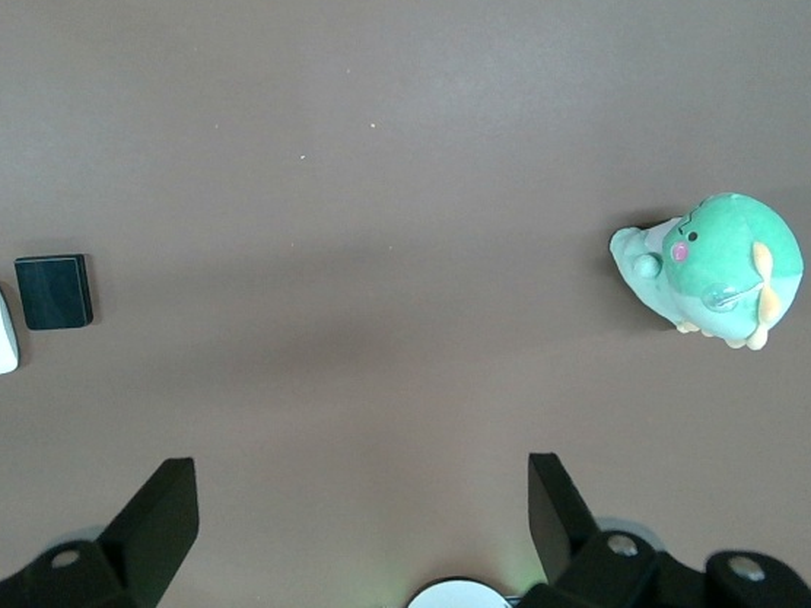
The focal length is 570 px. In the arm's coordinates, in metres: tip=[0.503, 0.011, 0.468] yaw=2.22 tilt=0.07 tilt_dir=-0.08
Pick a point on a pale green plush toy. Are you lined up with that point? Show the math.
Pale green plush toy: pixel (719, 269)
Where the gripper would land: (407, 241)
Gap right in the image ≈ 0.256 m
Gap up in the image ≈ -0.001 m
Image right, in the arm's axes = (cos(yaw), sin(yaw)) = (cos(2.22), sin(2.22)) = (-0.605, 0.797)
Image up, in the arm's axes = (-sin(yaw), cos(yaw)) = (-0.797, -0.605)
Move = gap right × image right + gap up × image up = 0.256 × (-0.605, 0.797) + (-0.001) × (-0.797, -0.605) = (-0.154, 0.205) m
Target = tip + move = (0.503, 0.011) + (-0.154, 0.205) = (0.349, 0.216) m
Length of the move = √((-0.154)² + 0.205²) = 0.256 m
Lined up (within 0.02 m)? 0.256 ≥ 0.02, so no
